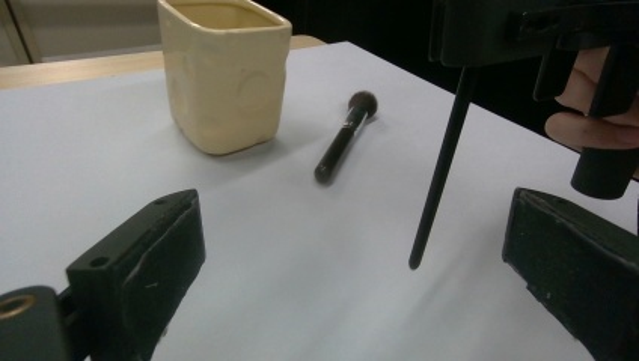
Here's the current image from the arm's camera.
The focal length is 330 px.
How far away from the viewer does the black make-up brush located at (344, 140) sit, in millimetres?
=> about 316 millimetres
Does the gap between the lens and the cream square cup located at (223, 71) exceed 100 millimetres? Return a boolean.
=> true
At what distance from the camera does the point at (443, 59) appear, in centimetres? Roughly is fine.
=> about 11 centimetres
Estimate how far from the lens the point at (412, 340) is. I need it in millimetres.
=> about 192 millimetres
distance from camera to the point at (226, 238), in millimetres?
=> about 222 millimetres
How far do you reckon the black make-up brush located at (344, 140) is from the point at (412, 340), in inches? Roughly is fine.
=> about 7 inches
